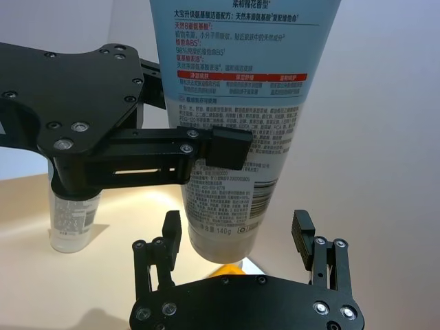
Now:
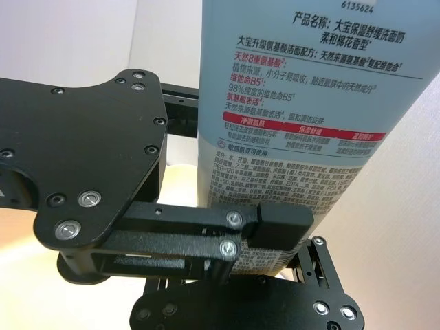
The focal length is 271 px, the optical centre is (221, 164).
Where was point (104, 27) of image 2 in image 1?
[78, 21]
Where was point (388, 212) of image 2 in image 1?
[346, 194]
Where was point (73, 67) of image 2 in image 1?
hidden
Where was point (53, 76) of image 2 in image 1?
hidden
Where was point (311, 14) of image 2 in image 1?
out of view
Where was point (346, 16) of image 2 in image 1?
out of view
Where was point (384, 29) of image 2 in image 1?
out of view
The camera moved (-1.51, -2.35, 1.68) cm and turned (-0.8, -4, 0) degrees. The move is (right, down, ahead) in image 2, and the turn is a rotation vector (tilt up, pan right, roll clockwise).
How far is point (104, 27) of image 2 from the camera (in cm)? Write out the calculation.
In image 1: (78, 21)
Lens distortion: small
Without the rotation = (78, 21) rotated by (0.8, 4, 0) degrees = (100, 21)
Shift in y = 21 − 27 = -6 px, too small to triangulate
Depth by eye ≈ 59.2 cm
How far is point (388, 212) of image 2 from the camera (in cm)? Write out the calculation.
In image 1: (346, 194)
Lens distortion: small
Without the rotation = (346, 194) rotated by (0.8, 4, 0) degrees = (370, 191)
Shift in y = 191 − 212 = -21 px
Pixels from centre = 191 − 164 = 27 px
Depth = (focal length × move down − pixels from centre × move ahead) ÷ shift = (271 × (-2.35) − 27 × 1.68) ÷ (-21) = (-636.85 − 45.36) ÷ (-21) = -682.21 ÷ (-21) = 32.5 cm
